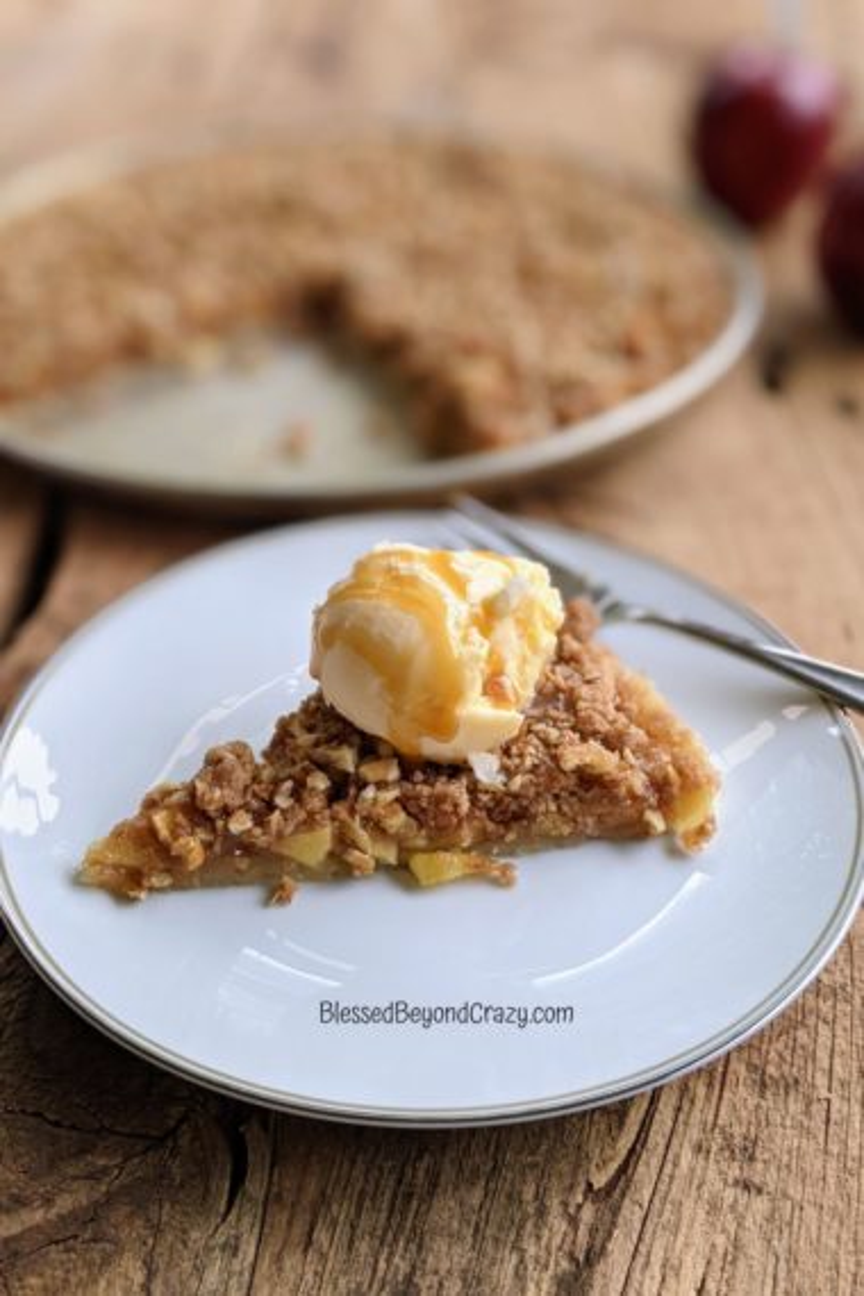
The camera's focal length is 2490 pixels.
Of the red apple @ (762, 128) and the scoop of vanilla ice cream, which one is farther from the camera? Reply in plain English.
Comparing the scoop of vanilla ice cream with the red apple @ (762, 128), the object at greater depth is the red apple.

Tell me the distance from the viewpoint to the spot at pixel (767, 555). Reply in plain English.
Judging by eye, the spot at pixel (767, 555) is 0.756 metres from the camera.

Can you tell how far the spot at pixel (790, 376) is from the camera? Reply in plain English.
Seen from the camera, the spot at pixel (790, 376) lies at a depth of 0.863 metres.

